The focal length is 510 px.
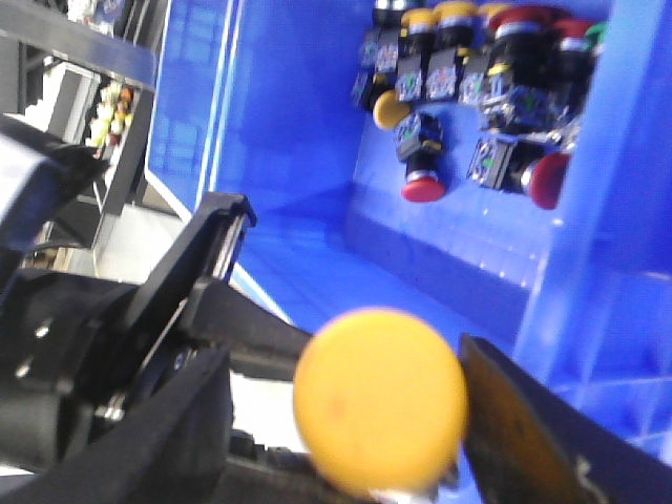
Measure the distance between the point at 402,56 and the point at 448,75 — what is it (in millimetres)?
75

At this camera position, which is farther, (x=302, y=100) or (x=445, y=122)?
(x=302, y=100)

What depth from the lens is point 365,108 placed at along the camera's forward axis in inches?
21.56

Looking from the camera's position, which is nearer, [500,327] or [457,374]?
[457,374]

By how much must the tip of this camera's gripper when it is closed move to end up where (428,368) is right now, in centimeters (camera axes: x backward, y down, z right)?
(1.1, -0.6, 1.8)

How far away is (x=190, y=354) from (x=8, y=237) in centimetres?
6.3

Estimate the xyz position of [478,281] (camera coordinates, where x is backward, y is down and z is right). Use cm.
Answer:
(-41.4, 3.3, 11.1)

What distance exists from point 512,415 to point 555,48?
0.299m

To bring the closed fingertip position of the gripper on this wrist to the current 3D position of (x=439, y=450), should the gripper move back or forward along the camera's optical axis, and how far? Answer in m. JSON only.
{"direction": "back", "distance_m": 0.017}

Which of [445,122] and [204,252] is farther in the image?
[445,122]

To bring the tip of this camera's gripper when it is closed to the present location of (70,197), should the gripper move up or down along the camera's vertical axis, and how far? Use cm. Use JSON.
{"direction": "up", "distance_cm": 4.5}

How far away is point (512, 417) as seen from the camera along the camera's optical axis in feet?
0.288

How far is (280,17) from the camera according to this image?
0.508 metres

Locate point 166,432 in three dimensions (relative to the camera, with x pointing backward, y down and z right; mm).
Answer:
(-82, 30, -27)

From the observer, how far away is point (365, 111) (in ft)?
1.833

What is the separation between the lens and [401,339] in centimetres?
10.9

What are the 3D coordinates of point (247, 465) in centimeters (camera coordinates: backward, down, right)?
(-15.9, 6.9, -2.9)

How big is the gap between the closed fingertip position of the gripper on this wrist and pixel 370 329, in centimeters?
1.6

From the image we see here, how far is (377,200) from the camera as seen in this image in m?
0.548

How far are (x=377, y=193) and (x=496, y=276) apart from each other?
18.8 cm

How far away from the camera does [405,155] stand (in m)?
0.469

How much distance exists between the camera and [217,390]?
10.8cm

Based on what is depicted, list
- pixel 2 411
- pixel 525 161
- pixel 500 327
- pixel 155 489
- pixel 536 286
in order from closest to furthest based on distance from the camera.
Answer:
pixel 155 489
pixel 2 411
pixel 536 286
pixel 525 161
pixel 500 327

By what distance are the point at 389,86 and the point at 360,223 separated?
0.147 metres

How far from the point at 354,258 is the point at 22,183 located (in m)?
0.422

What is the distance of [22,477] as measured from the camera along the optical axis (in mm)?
145

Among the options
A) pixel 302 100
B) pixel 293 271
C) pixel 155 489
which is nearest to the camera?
pixel 155 489
